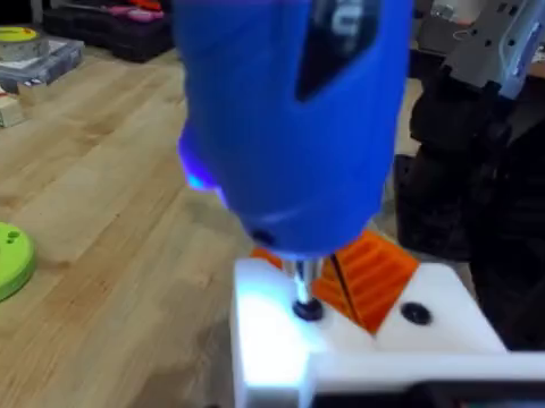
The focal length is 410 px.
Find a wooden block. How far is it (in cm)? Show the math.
Pixel: (6, 113)
Edges: (1, 97), (8, 125)
Size in the image = sqrt((8 - 1)^2 + (125 - 97)^2) = 29 px
True size ≈ 3.8 cm
Depth = focal length * true size / size in the image = 410 * 3.8 / 29 = 53.7 cm
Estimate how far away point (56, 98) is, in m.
0.64
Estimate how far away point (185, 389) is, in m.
0.29
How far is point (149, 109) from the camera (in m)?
0.64
